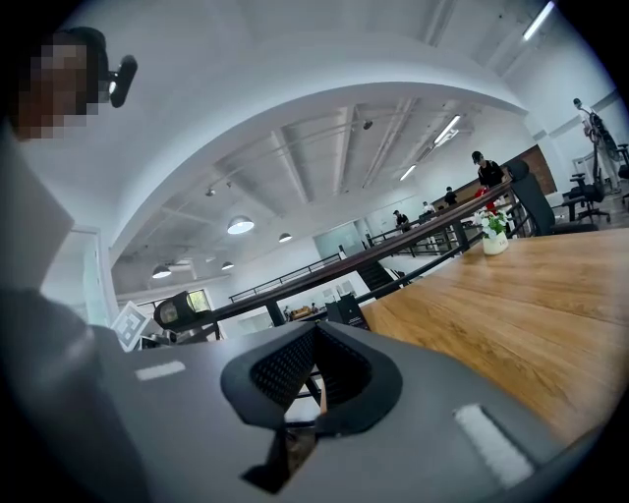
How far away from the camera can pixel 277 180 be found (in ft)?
13.399

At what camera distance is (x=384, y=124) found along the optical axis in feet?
9.192

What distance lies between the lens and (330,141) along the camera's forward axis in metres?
3.164

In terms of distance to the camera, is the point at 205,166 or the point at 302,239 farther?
the point at 302,239

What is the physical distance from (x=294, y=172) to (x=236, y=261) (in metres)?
4.619

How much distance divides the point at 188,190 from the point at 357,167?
498.1cm

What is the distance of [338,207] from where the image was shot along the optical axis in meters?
6.109

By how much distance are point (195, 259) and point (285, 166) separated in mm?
4115

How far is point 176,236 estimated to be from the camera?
386.1cm

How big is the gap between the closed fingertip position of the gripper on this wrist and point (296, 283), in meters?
0.699

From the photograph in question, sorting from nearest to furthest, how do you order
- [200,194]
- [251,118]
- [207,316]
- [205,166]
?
[207,316] < [251,118] < [205,166] < [200,194]

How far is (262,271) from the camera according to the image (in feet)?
20.389

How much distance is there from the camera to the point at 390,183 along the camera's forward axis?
5804mm

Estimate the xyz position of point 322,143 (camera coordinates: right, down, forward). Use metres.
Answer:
(0.184, -2.575, 3.156)

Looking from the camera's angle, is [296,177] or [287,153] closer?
[287,153]

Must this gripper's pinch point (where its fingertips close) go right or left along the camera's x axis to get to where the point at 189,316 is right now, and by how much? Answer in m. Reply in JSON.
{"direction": "left", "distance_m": 0.631}

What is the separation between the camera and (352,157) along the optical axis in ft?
13.137

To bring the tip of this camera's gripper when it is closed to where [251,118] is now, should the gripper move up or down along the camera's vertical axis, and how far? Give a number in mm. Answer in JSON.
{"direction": "up", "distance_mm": 988}

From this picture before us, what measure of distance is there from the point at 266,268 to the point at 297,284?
5815 millimetres

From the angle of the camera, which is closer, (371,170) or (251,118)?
(251,118)

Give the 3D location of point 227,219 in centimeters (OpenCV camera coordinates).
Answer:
(-307.0, -107.4, 472.7)

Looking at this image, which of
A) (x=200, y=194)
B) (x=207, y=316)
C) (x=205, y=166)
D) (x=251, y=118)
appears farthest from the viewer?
(x=200, y=194)

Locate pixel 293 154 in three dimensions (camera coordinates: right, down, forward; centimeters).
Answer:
(-52.7, -230.7, 321.8)

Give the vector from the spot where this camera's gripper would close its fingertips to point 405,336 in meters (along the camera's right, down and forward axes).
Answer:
(0.272, 0.201, 0.256)

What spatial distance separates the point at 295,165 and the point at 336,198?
2.860 m

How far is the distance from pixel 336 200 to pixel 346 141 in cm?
308.1

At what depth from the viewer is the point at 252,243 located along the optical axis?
620.4 centimetres
